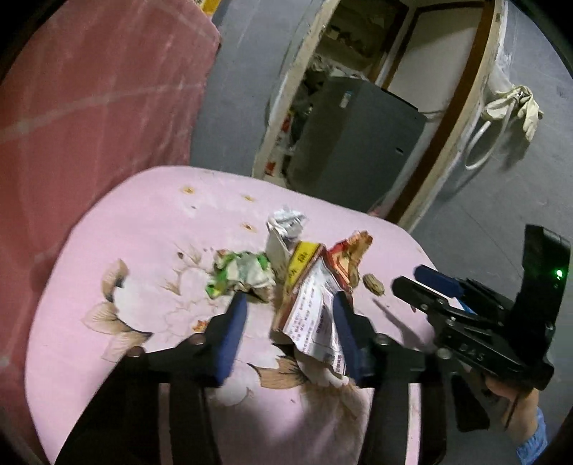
Where along the depth axis is the spot at (324, 353), counting from the camera?
(A) 21 centimetres
(B) 11 centimetres
Answer:
(B)
From where the camera is, is the spot at (178, 132) the more distant one compared to the spot at (136, 231)?
(A) Yes
(B) No
Answer:
(A)
Hey, which is nearer the camera, the spot at (203, 262) or the spot at (202, 194)?
(A) the spot at (203, 262)
(B) the spot at (202, 194)
Answer:
(A)
